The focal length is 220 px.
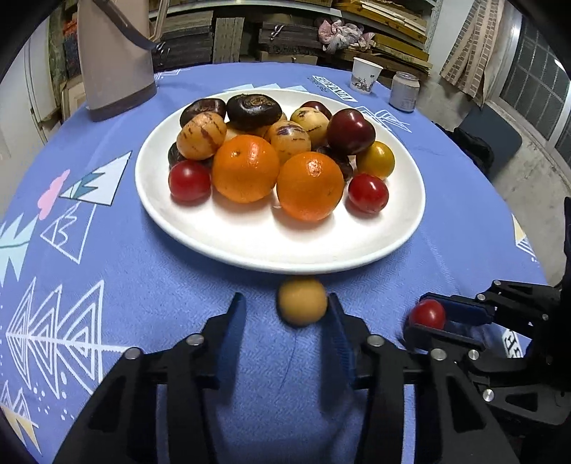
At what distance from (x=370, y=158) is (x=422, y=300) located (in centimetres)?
12.5

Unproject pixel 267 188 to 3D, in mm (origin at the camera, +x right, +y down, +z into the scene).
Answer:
(-12, -36, 142)

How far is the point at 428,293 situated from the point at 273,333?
0.375ft

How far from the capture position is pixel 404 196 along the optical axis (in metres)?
0.173

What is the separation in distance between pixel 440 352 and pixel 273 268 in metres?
0.084

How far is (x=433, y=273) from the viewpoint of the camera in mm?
157

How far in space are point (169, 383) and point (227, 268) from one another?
91 millimetres

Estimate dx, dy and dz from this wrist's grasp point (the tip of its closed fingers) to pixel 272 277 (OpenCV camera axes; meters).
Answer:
(-0.009, -0.013, 0.010)

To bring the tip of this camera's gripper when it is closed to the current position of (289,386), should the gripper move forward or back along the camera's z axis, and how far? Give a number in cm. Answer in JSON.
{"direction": "back", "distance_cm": 2.7}

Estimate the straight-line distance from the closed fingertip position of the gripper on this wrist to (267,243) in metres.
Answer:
0.039

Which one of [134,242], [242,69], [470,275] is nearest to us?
[134,242]

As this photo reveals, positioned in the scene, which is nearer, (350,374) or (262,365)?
(350,374)

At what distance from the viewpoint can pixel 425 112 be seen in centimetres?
124.7

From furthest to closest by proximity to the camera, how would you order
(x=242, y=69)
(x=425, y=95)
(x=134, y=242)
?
(x=425, y=95), (x=242, y=69), (x=134, y=242)

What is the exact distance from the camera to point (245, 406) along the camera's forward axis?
3.71 inches

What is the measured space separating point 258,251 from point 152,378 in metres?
0.096

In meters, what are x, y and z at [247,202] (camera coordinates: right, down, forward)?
(-0.029, -0.030, 0.161)

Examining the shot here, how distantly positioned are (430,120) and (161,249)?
1.886 m

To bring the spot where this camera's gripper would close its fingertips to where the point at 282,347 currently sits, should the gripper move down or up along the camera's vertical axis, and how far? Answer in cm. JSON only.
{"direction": "down", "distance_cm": 2.5}

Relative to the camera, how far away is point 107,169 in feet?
0.589

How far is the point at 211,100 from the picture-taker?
0.512 feet

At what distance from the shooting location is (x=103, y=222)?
14.3 centimetres

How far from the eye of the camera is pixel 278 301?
0.131 m

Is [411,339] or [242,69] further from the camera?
[242,69]

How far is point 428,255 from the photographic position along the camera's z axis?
0.551 ft

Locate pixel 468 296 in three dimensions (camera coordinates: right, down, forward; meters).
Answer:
(0.170, 0.049, 0.148)

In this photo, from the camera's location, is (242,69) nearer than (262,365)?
No
